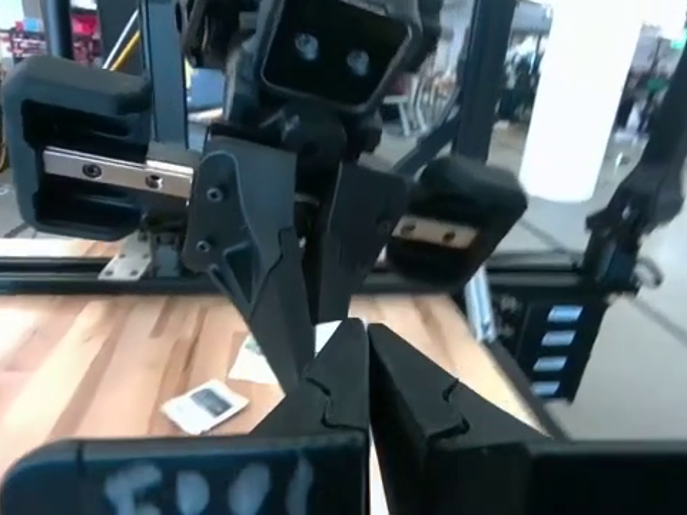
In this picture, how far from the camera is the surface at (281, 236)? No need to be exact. Roughly 15 cm
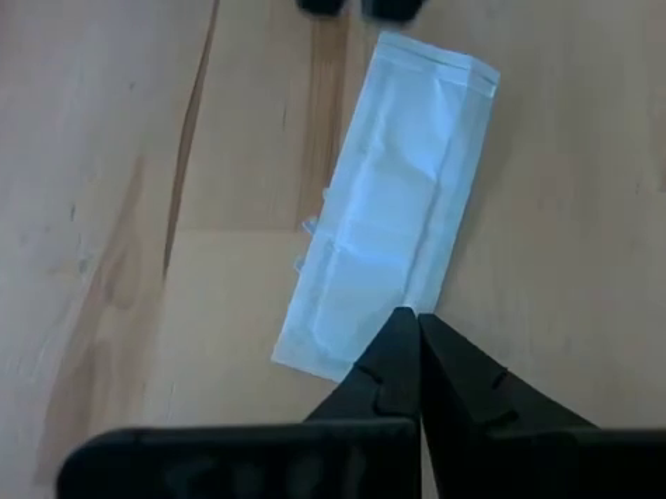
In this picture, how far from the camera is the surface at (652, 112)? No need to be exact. Roughly 10 cm
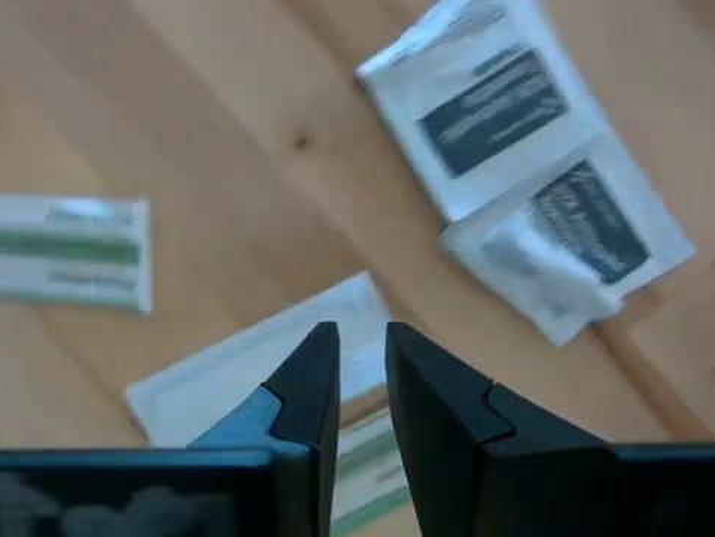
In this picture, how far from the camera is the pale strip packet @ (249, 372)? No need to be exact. Roughly 15 cm
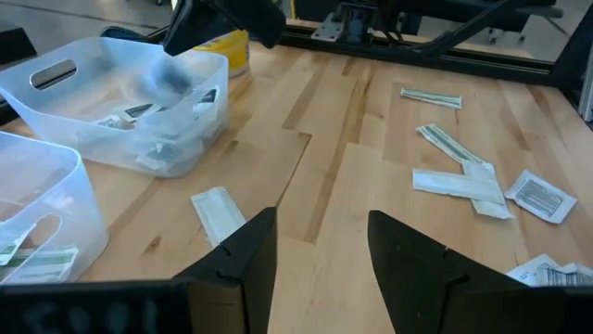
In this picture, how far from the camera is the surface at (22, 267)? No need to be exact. Roughly 21 cm
